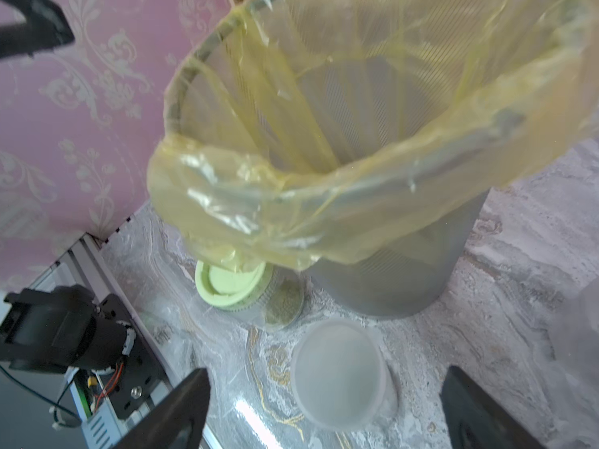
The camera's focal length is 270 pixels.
Input: How far left or right should I steer the arm to line up with the small jar at x=261, y=298? Give it in centimetres. Format: JSON Positive means right.
Output: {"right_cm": -6.0}
Input: What's the camera depth reading for the small jar at x=261, y=298? Give it in centimetres. Format: JSON
Output: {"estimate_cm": 26.2}
